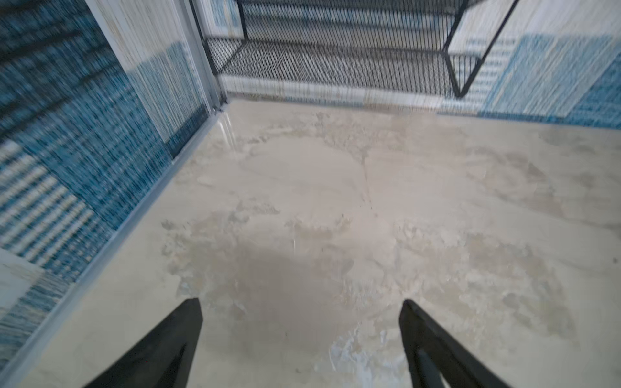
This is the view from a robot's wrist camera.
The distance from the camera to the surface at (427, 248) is 21.9 cm.
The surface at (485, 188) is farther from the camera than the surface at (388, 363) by 10.2 cm.
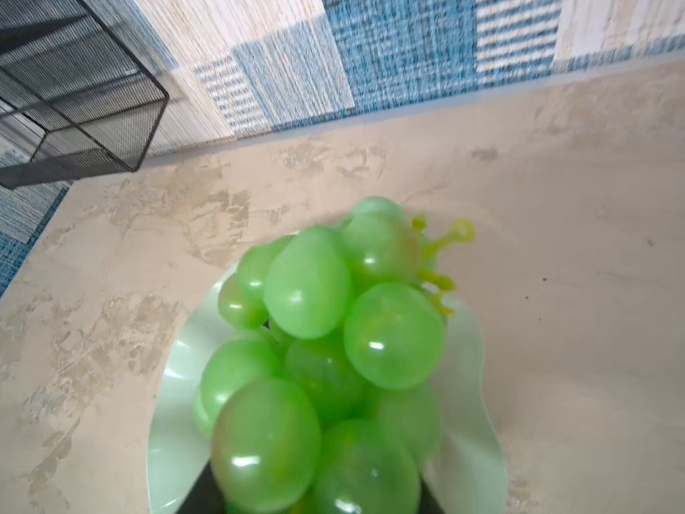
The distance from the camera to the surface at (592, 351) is 22.2 cm.
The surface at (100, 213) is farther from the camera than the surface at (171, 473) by 29.3 cm.
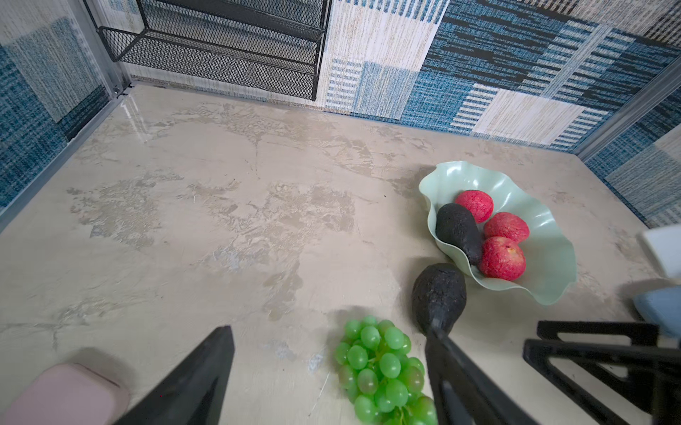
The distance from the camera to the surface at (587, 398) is 15.2 cm.
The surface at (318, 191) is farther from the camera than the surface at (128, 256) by 11.7 cm.
